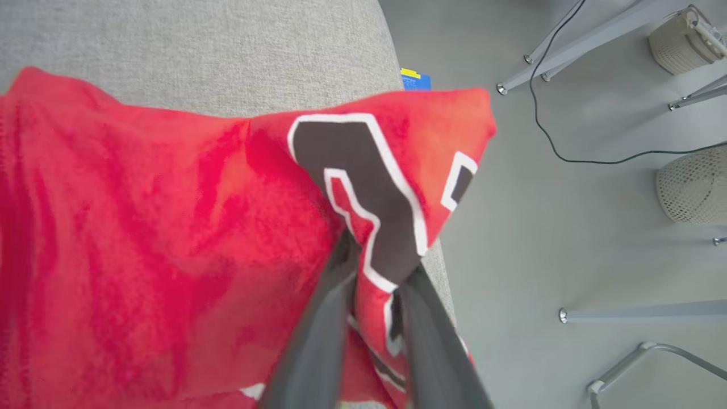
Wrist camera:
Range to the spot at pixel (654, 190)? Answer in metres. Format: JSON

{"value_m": 1.069}

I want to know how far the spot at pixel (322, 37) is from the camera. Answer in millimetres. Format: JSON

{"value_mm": 225}

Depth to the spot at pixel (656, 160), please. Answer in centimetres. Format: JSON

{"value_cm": 111.1}

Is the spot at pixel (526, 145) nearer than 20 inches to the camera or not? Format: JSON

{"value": false}

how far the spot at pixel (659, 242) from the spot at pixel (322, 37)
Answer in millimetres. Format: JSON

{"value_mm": 1435}

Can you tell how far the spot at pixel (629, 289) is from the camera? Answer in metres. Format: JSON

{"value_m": 0.948}

